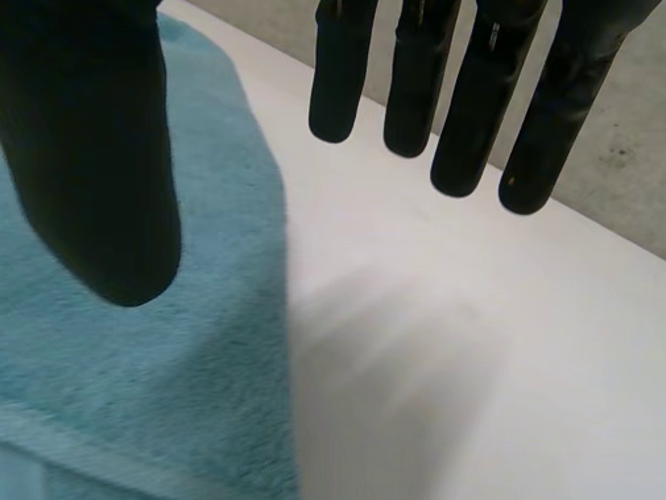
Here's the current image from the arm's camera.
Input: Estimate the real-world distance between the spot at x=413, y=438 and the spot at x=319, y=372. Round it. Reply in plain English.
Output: Straight-line distance, the spot at x=413, y=438 to the spot at x=319, y=372: 7 cm.
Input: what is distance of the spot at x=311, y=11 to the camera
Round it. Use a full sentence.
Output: The spot at x=311, y=11 has a depth from the camera of 70 cm.
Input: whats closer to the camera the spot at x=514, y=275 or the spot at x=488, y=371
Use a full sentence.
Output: Of the spot at x=514, y=275 and the spot at x=488, y=371, the lower depth value goes to the spot at x=488, y=371.
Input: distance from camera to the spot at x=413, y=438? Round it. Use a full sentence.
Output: The distance from the camera to the spot at x=413, y=438 is 30 cm.
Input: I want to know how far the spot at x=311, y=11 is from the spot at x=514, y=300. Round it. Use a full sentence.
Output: A straight line from the spot at x=311, y=11 to the spot at x=514, y=300 would be 49 cm long.
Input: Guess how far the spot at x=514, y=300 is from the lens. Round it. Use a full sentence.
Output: The spot at x=514, y=300 lies at roughly 42 cm from the camera.
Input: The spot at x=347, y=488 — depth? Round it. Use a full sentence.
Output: From where the picture was taken, the spot at x=347, y=488 is about 26 cm away.
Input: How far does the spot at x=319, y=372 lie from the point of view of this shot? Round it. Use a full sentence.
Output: The depth of the spot at x=319, y=372 is 31 cm.
